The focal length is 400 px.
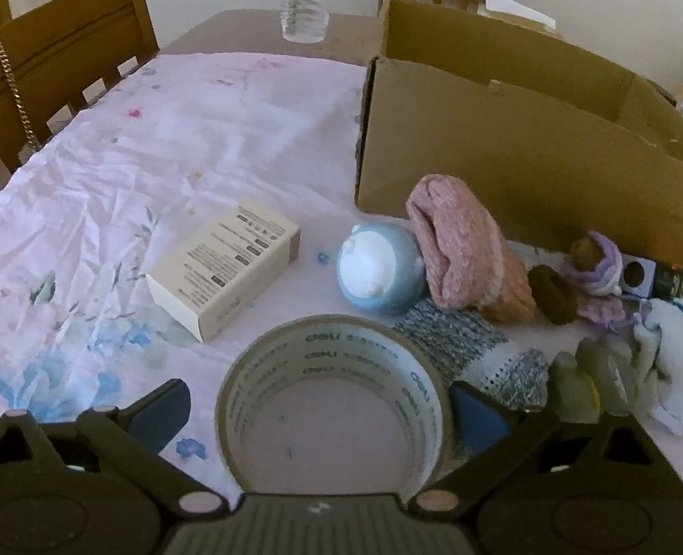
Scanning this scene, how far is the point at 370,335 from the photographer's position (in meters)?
0.155

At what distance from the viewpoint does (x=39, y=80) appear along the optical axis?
0.348 m

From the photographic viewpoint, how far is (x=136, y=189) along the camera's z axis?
0.258 m

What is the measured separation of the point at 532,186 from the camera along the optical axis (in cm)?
22.1

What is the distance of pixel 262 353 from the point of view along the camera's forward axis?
146 mm

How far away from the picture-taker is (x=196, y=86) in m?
0.368

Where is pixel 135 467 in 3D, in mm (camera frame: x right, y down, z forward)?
(-42, 39, 68)

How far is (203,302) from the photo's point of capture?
0.587ft

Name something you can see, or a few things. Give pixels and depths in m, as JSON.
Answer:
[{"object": "blue round pot", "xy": [378, 269], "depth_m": 0.185}, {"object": "pink sock", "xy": [463, 253], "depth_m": 0.171}, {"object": "grey knit sock", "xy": [463, 345], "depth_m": 0.163}, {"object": "cream carton", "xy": [225, 269], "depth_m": 0.193}]

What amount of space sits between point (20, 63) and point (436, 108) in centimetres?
46.8

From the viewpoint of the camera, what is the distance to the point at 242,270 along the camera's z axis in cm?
19.4

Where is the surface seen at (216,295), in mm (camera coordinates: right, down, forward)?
(-58, 8, 183)

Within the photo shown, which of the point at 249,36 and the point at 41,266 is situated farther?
the point at 249,36

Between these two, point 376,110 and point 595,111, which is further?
point 595,111

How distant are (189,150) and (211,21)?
45.6 centimetres

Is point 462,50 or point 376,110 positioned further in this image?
point 462,50

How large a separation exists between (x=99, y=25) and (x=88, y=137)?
29.1cm

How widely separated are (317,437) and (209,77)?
1.255 ft
